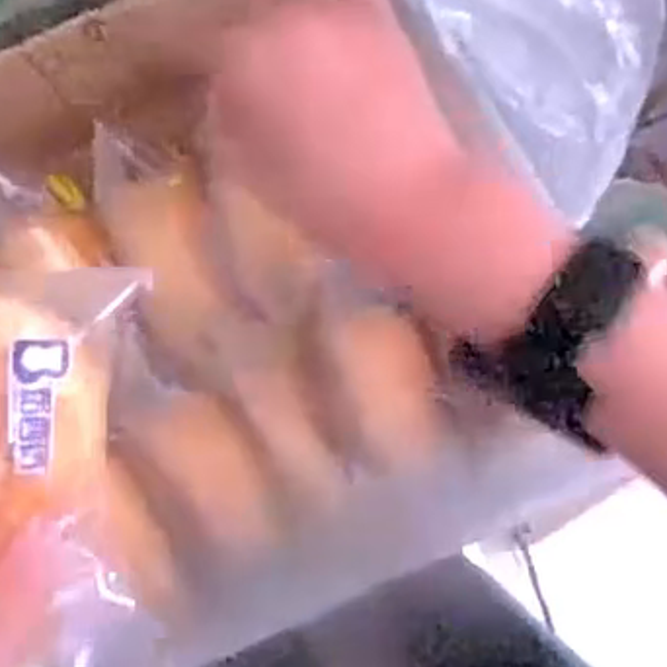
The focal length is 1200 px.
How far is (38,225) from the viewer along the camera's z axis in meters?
0.567

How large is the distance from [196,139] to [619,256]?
244mm

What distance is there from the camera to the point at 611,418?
0.379 metres

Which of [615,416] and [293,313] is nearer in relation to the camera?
[615,416]

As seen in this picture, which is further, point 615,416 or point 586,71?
point 586,71

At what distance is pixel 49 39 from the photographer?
538 millimetres

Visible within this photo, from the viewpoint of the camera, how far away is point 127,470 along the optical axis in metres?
0.555

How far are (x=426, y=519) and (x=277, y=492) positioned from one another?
70mm

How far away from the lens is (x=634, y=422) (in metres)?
0.375

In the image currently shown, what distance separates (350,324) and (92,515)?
0.681 ft

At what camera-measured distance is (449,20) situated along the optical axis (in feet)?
1.666

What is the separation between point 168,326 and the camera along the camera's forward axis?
56.4cm

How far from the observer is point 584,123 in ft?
1.694

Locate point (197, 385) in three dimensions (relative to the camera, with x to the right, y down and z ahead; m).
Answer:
(-0.063, 0.024, 0.558)

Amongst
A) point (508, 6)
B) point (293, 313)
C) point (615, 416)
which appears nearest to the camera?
point (615, 416)

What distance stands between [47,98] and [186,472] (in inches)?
7.29

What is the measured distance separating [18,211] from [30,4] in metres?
0.097

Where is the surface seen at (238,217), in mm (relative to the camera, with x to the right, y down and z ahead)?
(-44, -55, 561)

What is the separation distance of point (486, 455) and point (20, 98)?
27.1 cm

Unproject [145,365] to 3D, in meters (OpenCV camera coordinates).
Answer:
(-0.086, 0.015, 0.548)

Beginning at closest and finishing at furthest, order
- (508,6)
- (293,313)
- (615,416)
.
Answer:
(615,416) → (508,6) → (293,313)

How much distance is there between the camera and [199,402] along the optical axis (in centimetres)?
55.9

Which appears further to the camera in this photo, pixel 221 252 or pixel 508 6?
pixel 221 252
